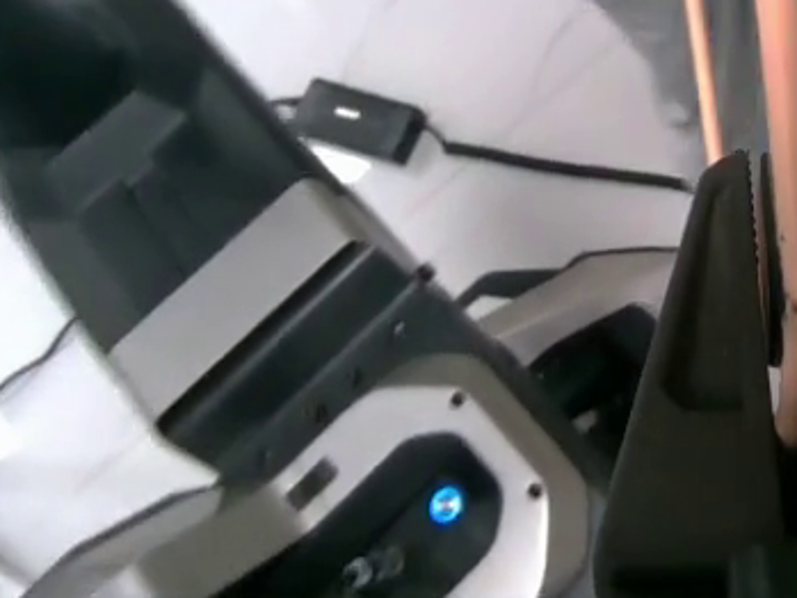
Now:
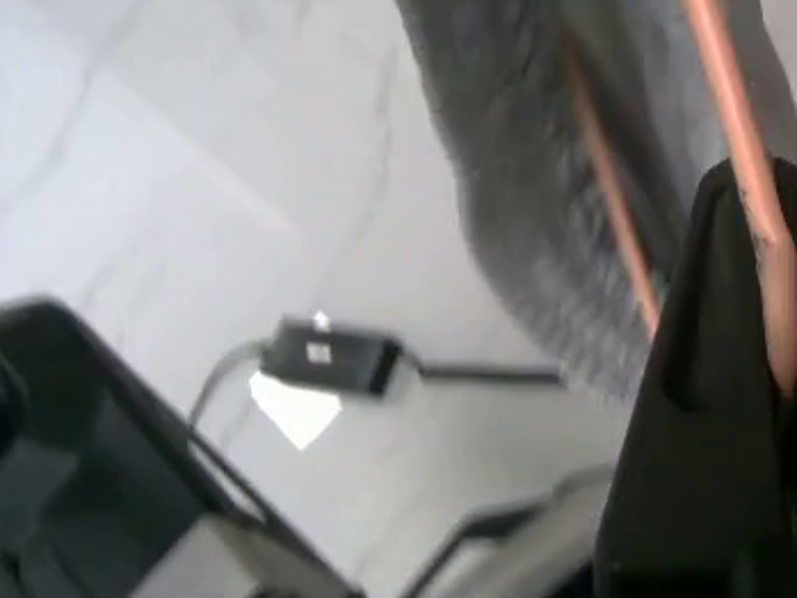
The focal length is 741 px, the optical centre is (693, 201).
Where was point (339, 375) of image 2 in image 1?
[363, 140]
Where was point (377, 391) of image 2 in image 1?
[400, 159]
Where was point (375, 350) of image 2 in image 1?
[402, 122]
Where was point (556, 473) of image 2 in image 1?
[571, 249]
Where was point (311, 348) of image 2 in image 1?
[340, 111]
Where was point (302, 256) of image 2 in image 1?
[335, 19]
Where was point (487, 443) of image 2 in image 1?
[503, 220]
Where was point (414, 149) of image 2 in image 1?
out of view
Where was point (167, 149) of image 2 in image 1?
out of view
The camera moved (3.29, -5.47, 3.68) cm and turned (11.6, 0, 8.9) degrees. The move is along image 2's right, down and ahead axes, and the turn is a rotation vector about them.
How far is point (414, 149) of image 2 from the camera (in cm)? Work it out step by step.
Same point in image 1: out of view, so can't triangulate
Estimated depth ≈ 144.7 cm
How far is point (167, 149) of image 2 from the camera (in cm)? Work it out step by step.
Same point in image 1: out of view, so can't triangulate
Estimated depth ≈ 153.1 cm
